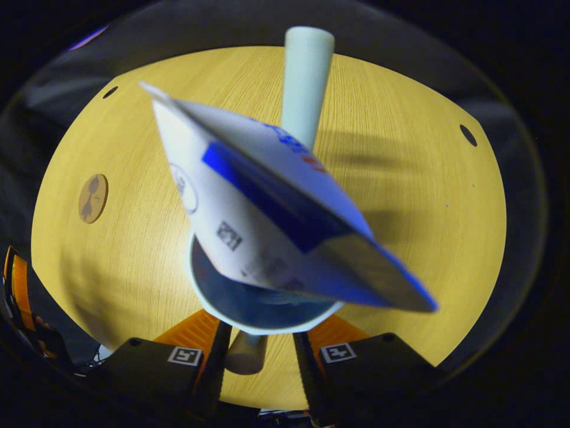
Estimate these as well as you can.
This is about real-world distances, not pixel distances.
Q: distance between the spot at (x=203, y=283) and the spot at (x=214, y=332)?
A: Approximately 4.2 cm.
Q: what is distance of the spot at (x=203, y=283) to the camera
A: 7.5 cm, roughly.
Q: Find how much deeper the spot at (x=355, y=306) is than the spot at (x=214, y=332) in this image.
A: Roughly 8.1 cm.
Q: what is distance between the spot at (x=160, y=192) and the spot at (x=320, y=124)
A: It comes to 20.7 cm.
